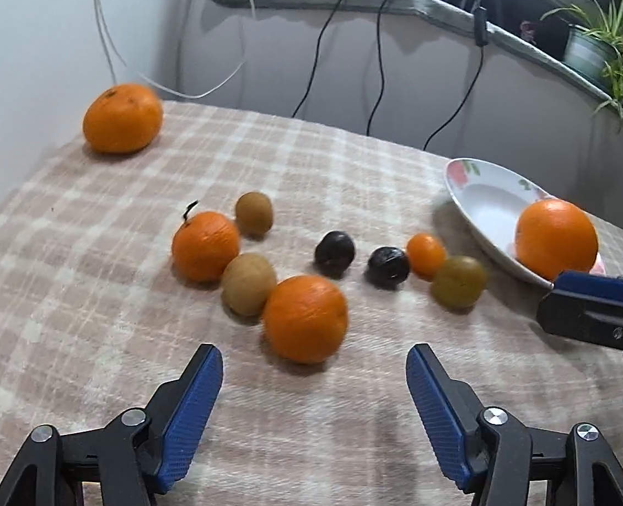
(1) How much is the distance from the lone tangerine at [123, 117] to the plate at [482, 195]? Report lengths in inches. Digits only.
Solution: 12.6
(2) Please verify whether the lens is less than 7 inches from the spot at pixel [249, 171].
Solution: No.
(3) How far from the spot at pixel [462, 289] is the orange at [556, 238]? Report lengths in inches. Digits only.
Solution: 3.5
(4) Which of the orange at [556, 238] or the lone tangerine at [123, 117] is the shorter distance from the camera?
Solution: orange
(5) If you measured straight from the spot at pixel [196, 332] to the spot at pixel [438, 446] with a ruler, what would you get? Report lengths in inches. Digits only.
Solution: 4.5
